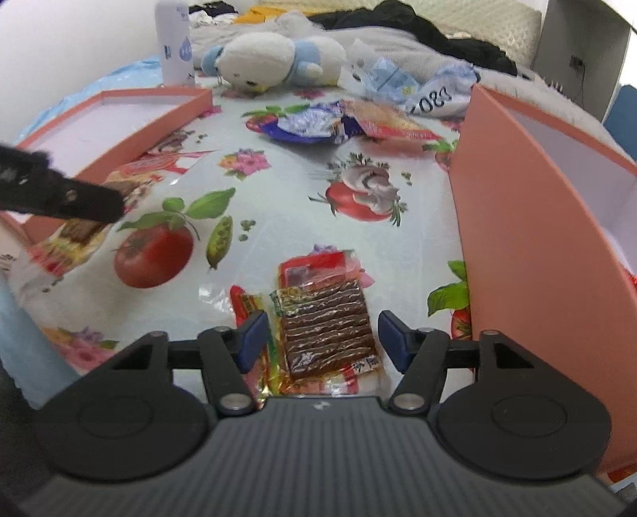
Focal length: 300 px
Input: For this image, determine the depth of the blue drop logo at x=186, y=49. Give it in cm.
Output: Approx. 37.0 centimeters.
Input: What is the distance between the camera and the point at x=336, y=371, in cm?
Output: Approx. 14.8 centimeters.
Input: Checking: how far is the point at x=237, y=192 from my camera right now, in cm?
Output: Approx. 25.9 centimeters.
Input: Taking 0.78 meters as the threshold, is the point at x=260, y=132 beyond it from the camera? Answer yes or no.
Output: No.
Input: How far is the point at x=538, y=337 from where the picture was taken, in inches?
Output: Approx. 3.9 inches.
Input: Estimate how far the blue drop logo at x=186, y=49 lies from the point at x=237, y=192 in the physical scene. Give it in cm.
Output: Approx. 33.3 centimeters.
